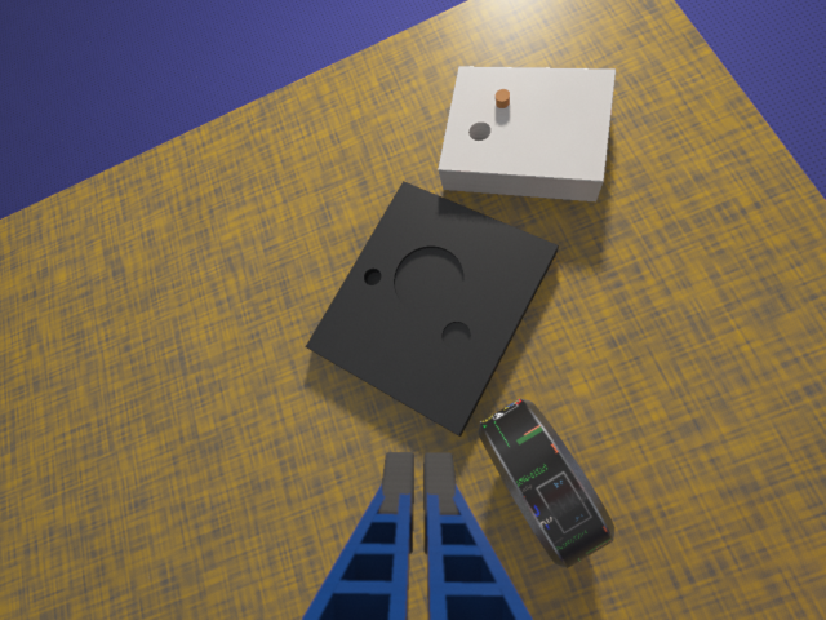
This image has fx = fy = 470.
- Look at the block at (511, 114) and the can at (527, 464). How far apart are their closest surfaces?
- Around 15.3cm
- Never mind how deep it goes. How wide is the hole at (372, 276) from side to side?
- Around 1.3cm
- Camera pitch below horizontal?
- Around 71 deg
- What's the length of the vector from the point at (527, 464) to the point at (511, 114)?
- Around 24.5cm
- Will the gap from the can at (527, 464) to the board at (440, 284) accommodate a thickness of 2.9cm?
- No
